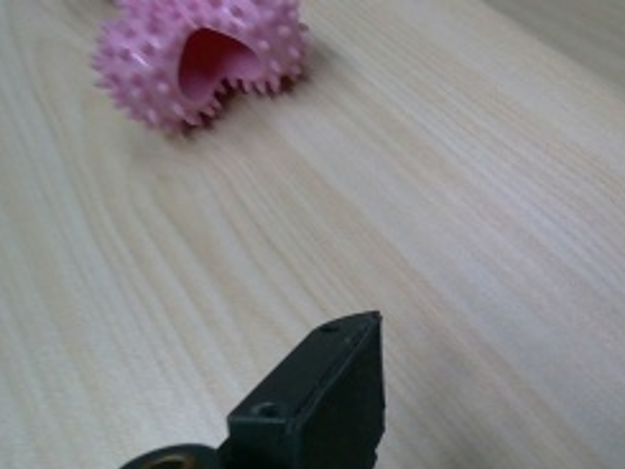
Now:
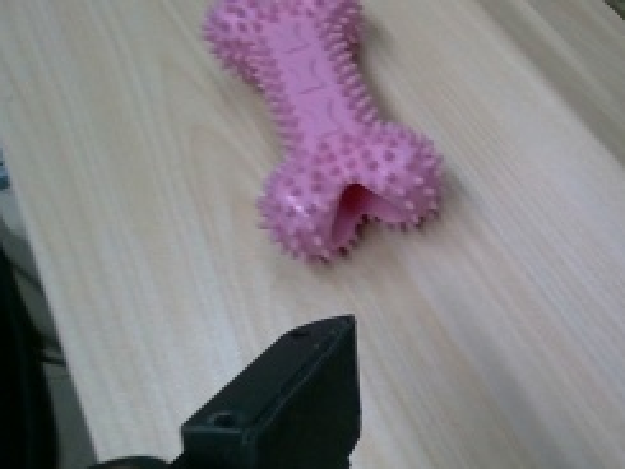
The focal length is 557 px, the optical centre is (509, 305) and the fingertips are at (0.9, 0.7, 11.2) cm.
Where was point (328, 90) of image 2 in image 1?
out of view
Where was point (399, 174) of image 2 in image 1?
[245, 8]
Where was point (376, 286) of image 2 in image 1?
[247, 151]
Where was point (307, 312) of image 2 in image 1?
[169, 187]
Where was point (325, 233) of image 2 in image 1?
[171, 79]
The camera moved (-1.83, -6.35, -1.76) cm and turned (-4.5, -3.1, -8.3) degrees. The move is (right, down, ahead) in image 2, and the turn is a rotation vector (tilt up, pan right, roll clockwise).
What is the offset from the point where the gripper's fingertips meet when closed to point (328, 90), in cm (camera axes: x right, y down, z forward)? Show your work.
Match in image 1: out of view, so can't triangulate
Depth ~ 18.0 cm
Right of the camera = (x - centre x) * depth / focal length = (328 - 509) * 18.0 / 557 = -5.8 cm
Down from the camera = (y - centre y) * depth / focal length = (90 - 305) * 18.0 / 557 = -6.9 cm
From the fingertips = (right, down, depth) - fingertips = (-5.8, -6.9, 18.0) - (0.9, 0.7, 11.2) = (-6.7, -7.6, 6.8) cm
Between the fingers? no
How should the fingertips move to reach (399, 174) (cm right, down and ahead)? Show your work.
Match in image 1: (245, 8)
Lens distortion: small
Without the rotation = (245, 8) rotated by (4.5, 3.1, 8.3) degrees = (319, -78)
Shift in y = -78 - 174 = -252 px
Pixels from centre = -78 - 305 = -383 px
Depth = (focal length * move down - pixels from centre * move ahead) / shift = (557 * (-6.35) - (-383) * (-1.76)) / (-252) = (-3536.95 - 674.08) / (-252) = -4211.03 / (-252) = 16.7 cm
Right of the camera = (x - centre x) * depth / focal length = (399 - 509) * 16.7 / 557 = -3.3 cm
Down from the camera = (y - centre y) * depth / focal length = (174 - 305) * 16.7 / 557 = -3.9 cm
From the fingertips = (right, down, depth) - fingertips = (-3.3, -3.9, 16.7) - (0.9, 0.7, 11.2) = (-4.2, -4.6, 5.5) cm
Between the fingers? no
